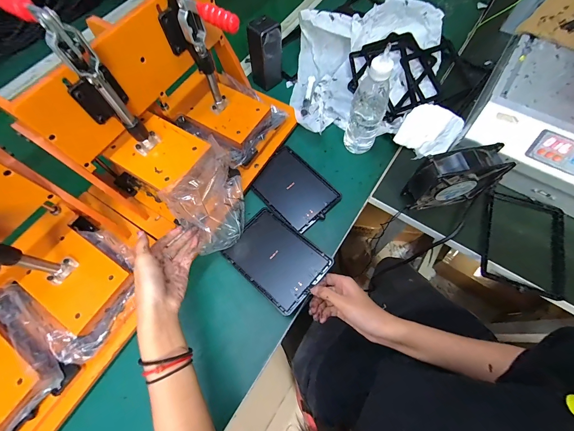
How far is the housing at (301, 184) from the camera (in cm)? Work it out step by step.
Edges: (266, 165), (324, 218)
True span ≈ 15.3 cm
Span in the image = √((324 − 266)² + (218 − 165)²) = 79 px
Focal length ≈ 270 px
Depth = focal length × true span ÷ span in the image = 270 × 15.3 ÷ 79 = 52.3 cm
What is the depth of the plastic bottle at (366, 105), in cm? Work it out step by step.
Edges: (387, 44), (361, 154)
True span ≈ 19.8 cm
Span in the image = √((387 − 361)² + (154 − 44)²) = 113 px
Depth = focal length × true span ÷ span in the image = 270 × 19.8 ÷ 113 = 47.3 cm
